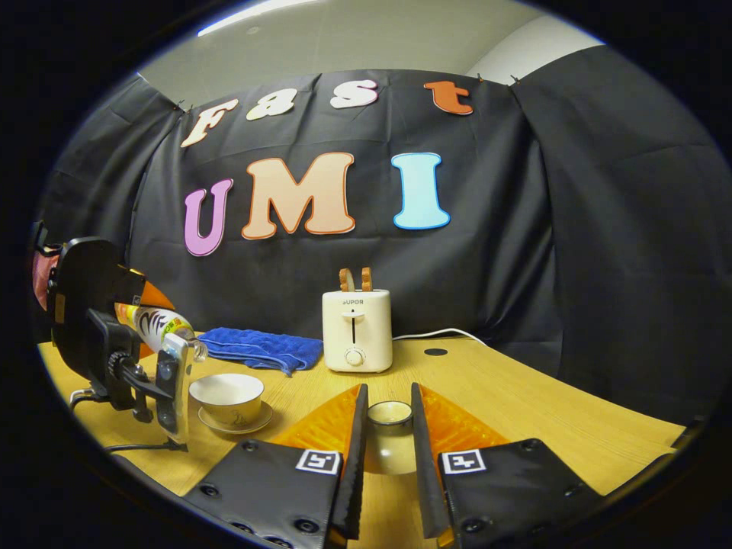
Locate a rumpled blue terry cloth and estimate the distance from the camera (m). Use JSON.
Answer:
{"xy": [259, 348], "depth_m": 0.489}

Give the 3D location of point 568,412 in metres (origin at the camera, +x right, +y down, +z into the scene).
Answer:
(0.244, 0.196, 0.177)

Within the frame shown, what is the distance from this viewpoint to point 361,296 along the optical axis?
43.2 centimetres

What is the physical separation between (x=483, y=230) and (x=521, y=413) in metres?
0.589

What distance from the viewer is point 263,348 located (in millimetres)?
498

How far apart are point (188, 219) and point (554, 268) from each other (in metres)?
1.370

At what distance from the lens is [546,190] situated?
598mm

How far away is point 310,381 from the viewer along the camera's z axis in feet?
1.300

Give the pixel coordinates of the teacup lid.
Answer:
[390,438]

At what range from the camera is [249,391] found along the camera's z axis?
0.246 meters

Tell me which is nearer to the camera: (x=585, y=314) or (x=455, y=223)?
(x=585, y=314)

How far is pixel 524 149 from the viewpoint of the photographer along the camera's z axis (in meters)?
0.638

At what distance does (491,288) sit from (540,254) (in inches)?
7.98

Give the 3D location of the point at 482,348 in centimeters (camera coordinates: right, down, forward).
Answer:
(29.4, 21.7, 54.9)

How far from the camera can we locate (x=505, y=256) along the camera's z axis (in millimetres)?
649

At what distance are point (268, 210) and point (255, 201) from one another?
0.066 metres

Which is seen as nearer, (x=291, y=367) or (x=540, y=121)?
(x=291, y=367)

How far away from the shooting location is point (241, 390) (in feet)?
0.814

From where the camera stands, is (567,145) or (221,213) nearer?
(567,145)
